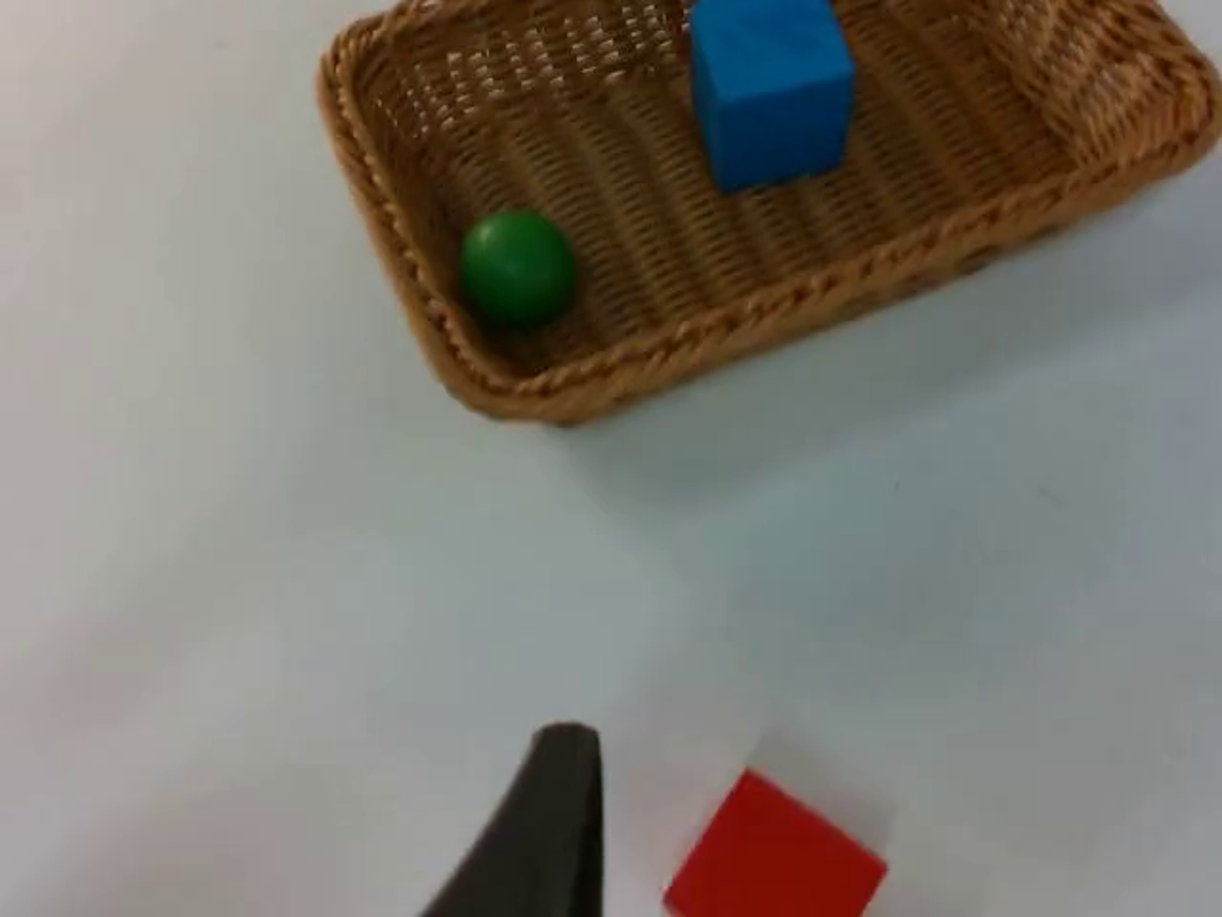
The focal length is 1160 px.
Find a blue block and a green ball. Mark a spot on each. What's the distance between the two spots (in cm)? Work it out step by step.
Blue block: pixel (774, 71), depth ≈ 42.7 cm
Green ball: pixel (520, 266), depth ≈ 42.0 cm
Difference in the image plane ≈ 11.7 cm
Depth difference = 42.7 - 42.0 = 0.7 cm
Straight-line distance = √(difference in the image plane² + depth difference²) = √(11.7² + 0.7²) = 11.7 cm
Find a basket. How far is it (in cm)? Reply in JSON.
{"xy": [1012, 119], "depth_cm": 48.5}
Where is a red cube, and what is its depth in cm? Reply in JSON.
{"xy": [770, 858], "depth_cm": 33.7}
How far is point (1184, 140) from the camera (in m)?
0.408
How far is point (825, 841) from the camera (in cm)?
33.9
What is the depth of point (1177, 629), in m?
0.409
